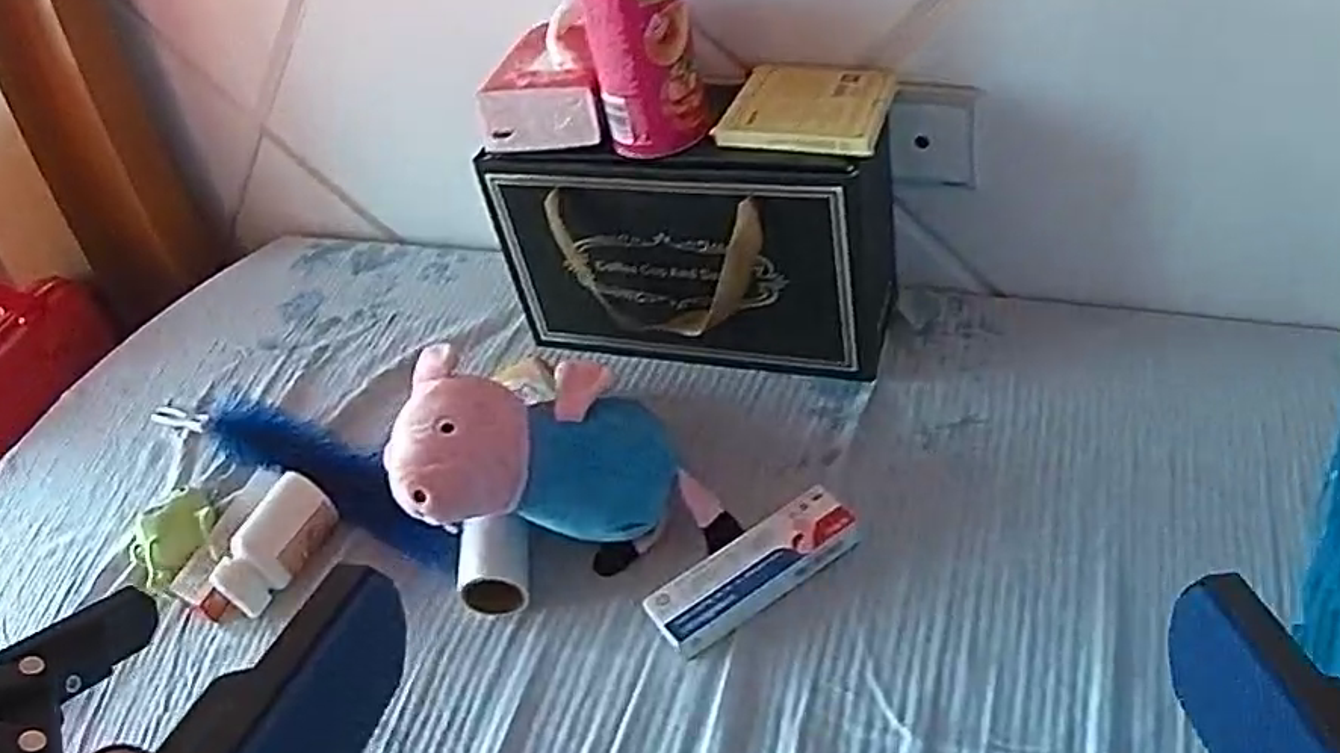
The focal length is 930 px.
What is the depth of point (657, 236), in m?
0.63
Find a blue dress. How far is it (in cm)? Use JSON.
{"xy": [599, 475], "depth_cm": 54.4}
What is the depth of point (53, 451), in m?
0.72
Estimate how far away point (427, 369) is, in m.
0.55
